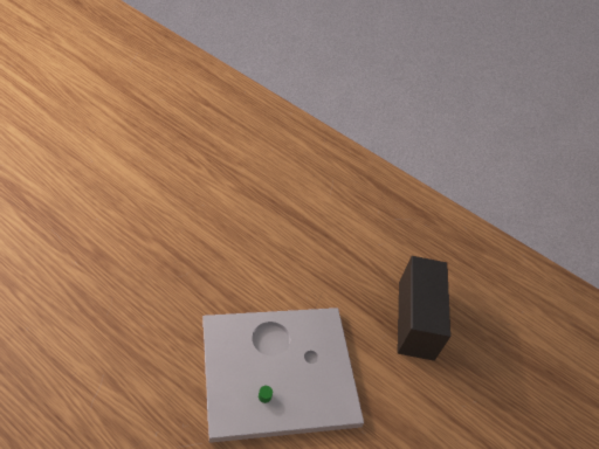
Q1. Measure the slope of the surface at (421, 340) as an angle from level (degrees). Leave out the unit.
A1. 90

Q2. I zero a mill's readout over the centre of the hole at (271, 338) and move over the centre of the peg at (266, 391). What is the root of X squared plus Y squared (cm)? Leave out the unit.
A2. 5.8

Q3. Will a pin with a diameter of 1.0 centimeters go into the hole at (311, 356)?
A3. Yep

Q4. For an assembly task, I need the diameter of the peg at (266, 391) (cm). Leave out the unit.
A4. 1.2

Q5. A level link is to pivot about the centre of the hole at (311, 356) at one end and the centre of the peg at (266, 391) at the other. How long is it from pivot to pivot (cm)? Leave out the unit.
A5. 5.8

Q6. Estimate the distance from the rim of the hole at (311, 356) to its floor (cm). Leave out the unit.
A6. 0.5

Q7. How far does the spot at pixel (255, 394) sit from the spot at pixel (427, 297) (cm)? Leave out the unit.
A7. 18.4

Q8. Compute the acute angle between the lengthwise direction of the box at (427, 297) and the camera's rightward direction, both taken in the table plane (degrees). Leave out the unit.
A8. 82

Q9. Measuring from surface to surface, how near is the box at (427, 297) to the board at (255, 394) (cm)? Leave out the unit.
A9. 5.1

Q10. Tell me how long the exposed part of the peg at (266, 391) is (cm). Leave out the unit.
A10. 1.0

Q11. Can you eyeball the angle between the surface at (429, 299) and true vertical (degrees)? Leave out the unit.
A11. 90

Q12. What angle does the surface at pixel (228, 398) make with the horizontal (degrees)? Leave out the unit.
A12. 0

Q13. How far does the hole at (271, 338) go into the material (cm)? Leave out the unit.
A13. 0.6

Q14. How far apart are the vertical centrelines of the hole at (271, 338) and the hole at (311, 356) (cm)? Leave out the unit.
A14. 4.1

